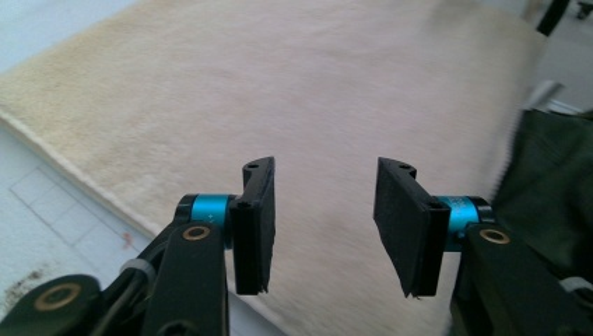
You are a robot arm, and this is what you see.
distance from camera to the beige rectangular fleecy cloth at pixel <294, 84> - 0.25 meters
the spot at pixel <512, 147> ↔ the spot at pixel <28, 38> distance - 0.49 meters
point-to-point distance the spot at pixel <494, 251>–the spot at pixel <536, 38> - 0.33 meters
